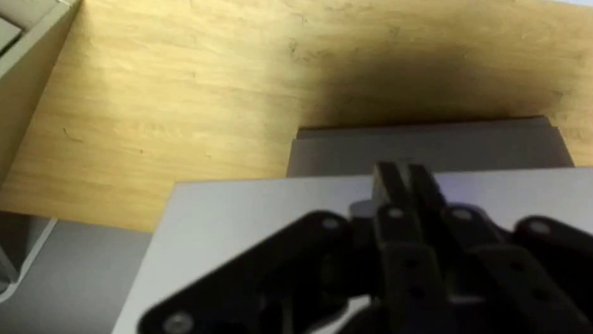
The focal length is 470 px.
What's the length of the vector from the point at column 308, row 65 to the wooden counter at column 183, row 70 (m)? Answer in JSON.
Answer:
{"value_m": 0.176}
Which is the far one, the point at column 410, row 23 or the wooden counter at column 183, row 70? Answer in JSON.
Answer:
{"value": "wooden counter at column 183, row 70"}
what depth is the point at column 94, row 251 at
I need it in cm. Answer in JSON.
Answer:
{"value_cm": 138.5}
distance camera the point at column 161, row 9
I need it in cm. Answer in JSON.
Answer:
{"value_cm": 57.8}
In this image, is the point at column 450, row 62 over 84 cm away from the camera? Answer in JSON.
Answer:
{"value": false}
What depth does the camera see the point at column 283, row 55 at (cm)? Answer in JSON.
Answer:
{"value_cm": 60.3}
